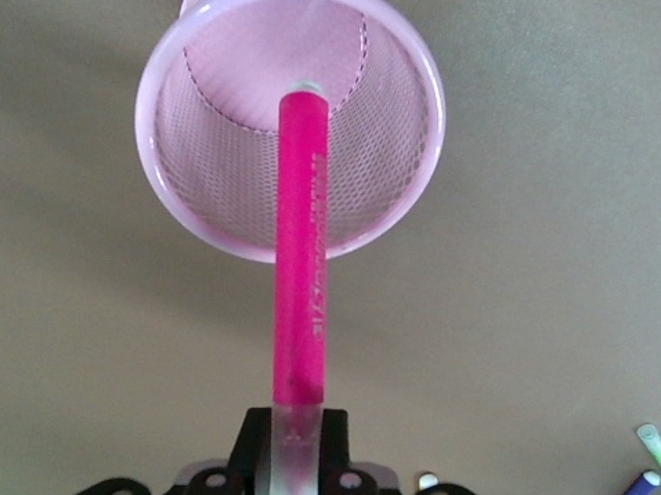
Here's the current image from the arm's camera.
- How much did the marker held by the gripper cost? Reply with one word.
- Unknown
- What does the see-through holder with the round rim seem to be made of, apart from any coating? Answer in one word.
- Mesh
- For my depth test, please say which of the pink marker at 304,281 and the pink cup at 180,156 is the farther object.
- The pink cup.
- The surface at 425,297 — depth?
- 0.339 meters.
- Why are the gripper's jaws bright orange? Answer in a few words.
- They're black, not orange.
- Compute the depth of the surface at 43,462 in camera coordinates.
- 0.387 meters.
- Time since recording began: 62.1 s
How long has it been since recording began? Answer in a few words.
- 62.1 seconds
